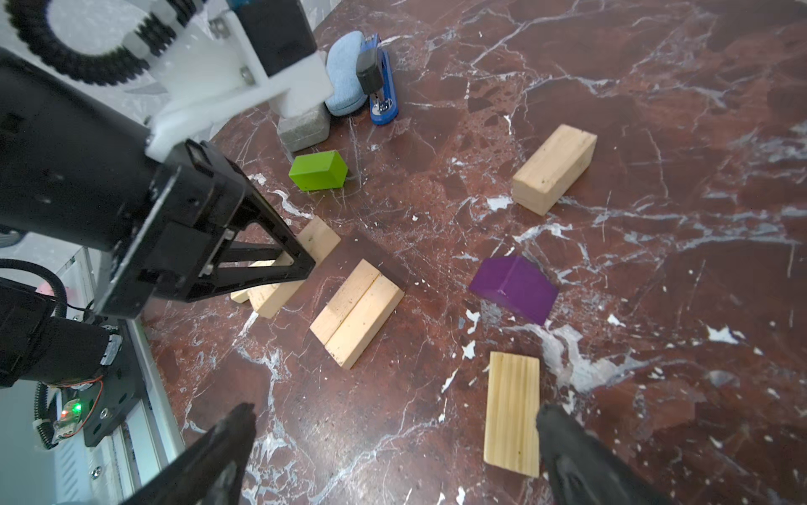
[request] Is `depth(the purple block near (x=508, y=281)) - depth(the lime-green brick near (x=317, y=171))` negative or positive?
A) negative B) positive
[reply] A)
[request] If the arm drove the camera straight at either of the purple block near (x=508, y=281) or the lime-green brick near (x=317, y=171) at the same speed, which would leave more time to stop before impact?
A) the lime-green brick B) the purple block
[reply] A)
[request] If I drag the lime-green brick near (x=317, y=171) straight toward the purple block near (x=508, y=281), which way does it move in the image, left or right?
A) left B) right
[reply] B)
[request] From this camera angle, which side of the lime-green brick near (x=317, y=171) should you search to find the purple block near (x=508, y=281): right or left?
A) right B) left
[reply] A)
